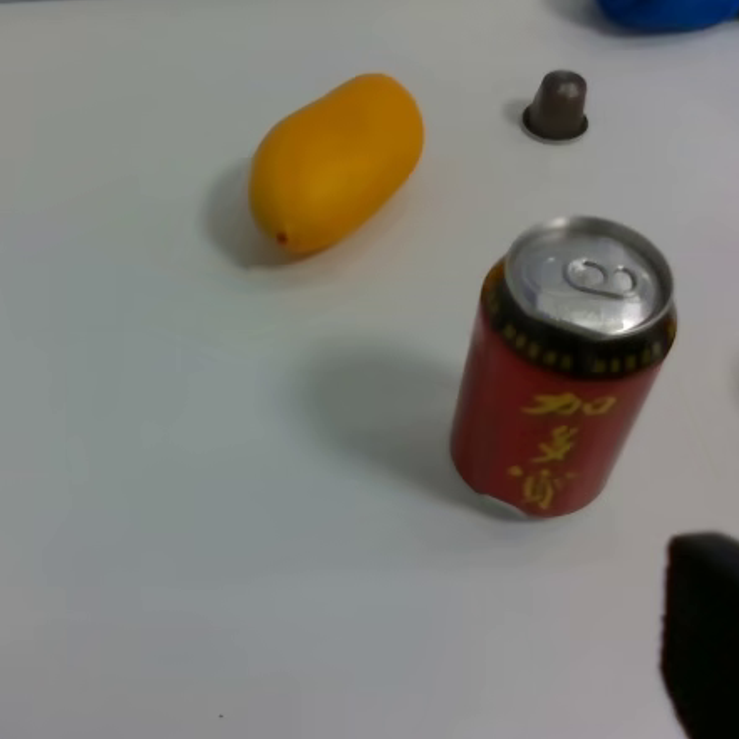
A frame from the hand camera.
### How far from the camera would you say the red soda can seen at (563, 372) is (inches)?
13.2 inches.

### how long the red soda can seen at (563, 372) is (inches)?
4.6 inches.

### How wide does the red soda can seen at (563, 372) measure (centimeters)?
6.4 centimeters.

